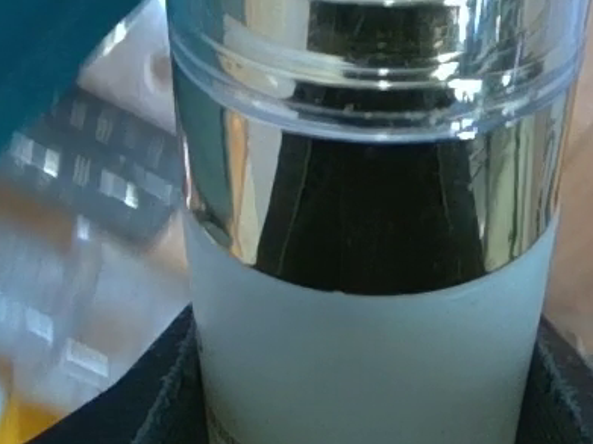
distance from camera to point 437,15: 85 mm
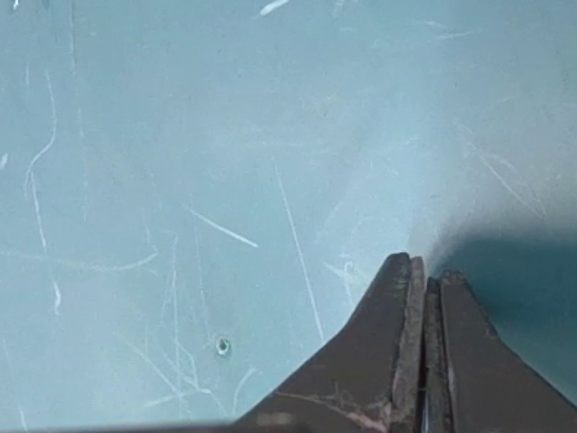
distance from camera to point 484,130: 154 mm
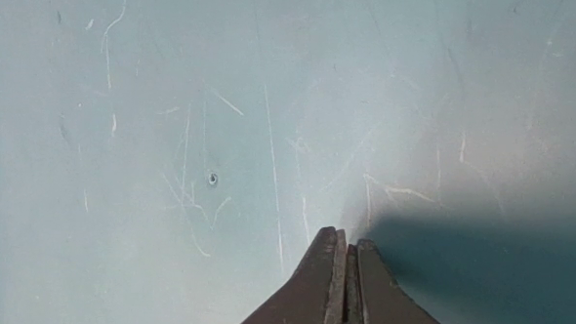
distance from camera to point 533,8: 113 mm
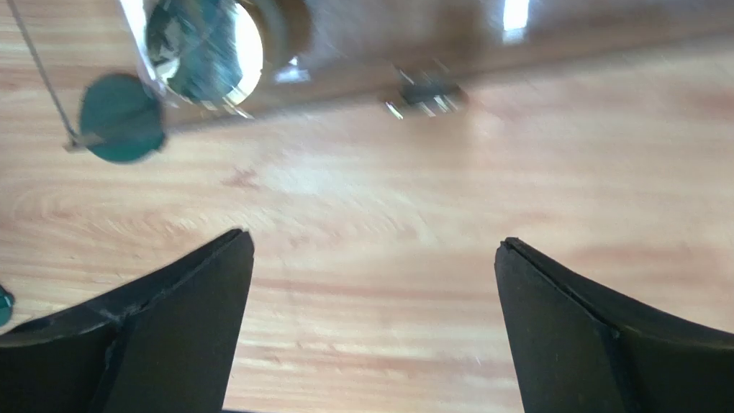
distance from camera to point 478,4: 231 mm
